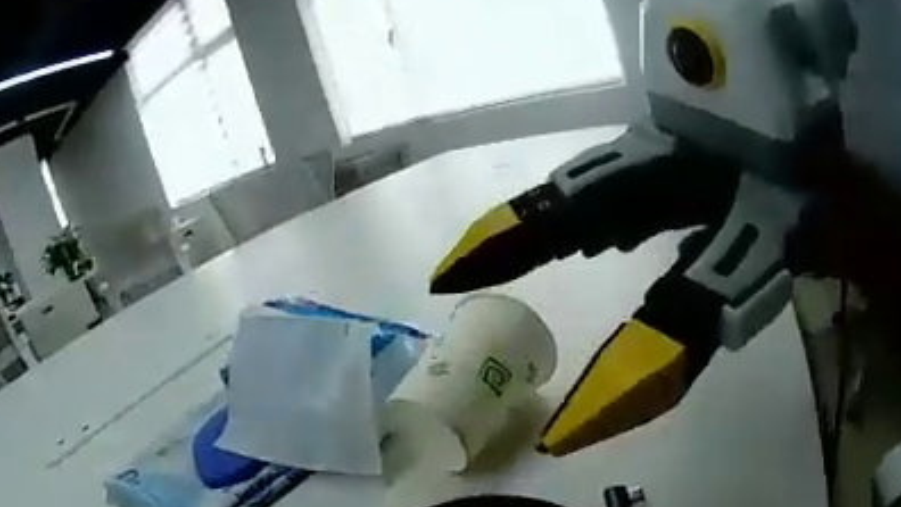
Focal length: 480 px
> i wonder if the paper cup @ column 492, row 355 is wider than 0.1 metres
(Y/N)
N
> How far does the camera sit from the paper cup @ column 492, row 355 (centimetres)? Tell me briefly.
The paper cup @ column 492, row 355 sits 24.0 centimetres from the camera.
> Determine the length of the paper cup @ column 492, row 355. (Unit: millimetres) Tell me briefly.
The estimated length of the paper cup @ column 492, row 355 is 101 millimetres.
